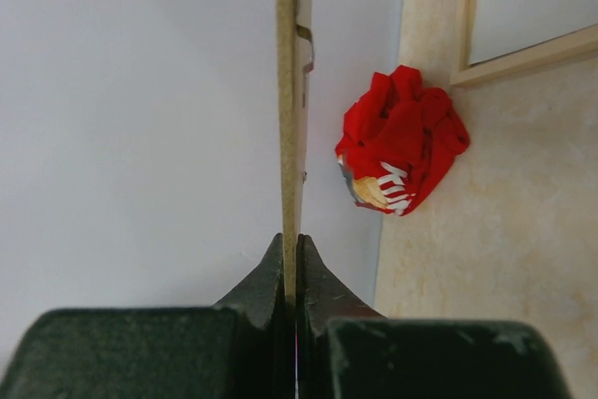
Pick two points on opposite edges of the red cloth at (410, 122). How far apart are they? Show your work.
Actual span: about 15.9 cm
Endpoints: (368, 175), (438, 88)
Span in the image = sqrt((438 - 368)^2 + (175 - 88)^2) = 112 px
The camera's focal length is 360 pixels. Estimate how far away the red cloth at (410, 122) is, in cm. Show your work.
Distance from the camera = focal length * actual span / span in the image = 360 * 15.9 / 112 = 51.1 cm
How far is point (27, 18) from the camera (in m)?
0.506
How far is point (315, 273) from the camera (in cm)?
10.3
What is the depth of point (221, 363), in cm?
3.1
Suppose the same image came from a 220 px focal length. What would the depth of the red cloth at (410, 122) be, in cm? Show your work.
Distance from the camera = focal length * actual span / span in the image = 220 * 15.9 / 112 = 31.2 cm
